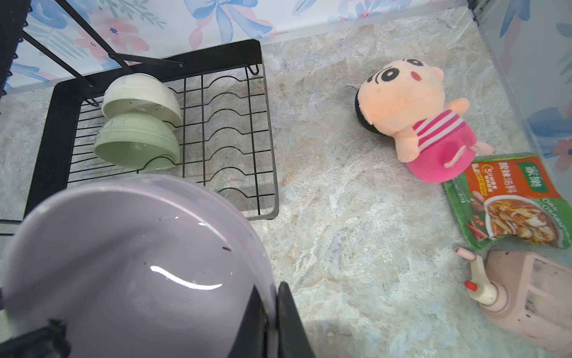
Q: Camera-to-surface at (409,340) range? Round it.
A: Its depth is about 11 inches.
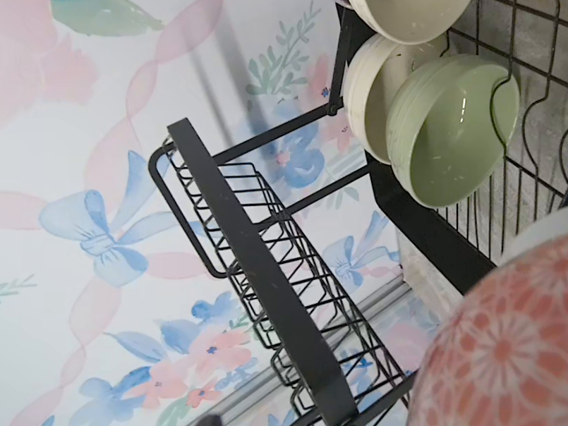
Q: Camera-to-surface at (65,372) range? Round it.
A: Its depth is about 27 inches.
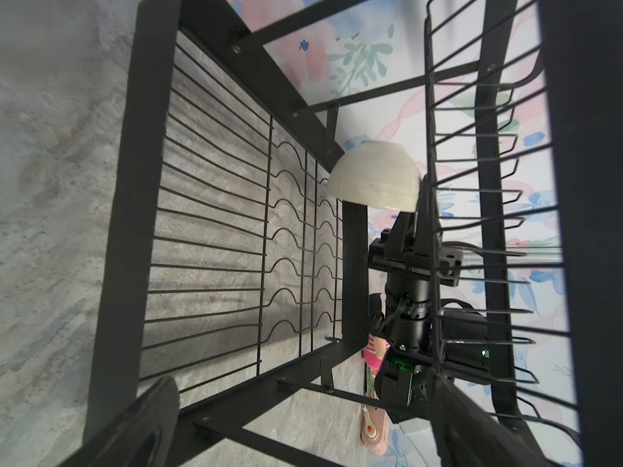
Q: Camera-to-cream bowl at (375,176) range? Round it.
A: Its depth is about 11 inches.
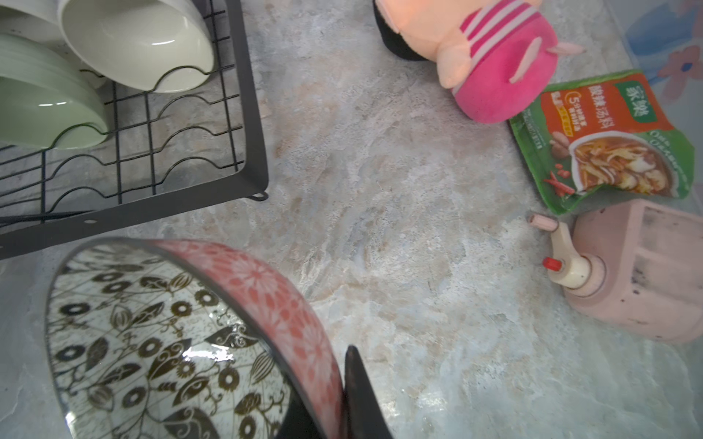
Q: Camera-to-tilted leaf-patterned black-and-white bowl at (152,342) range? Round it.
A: Its depth is about 4 inches.
